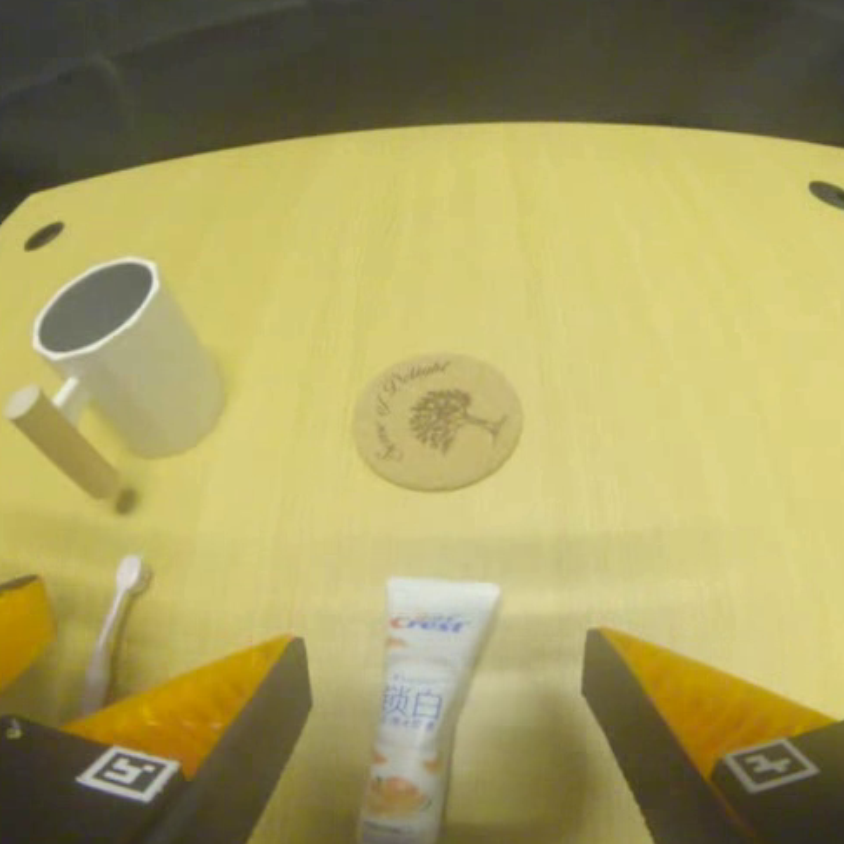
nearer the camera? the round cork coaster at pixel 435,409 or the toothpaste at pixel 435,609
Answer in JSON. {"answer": "toothpaste"}
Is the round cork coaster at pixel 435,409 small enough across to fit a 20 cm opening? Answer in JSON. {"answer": true}
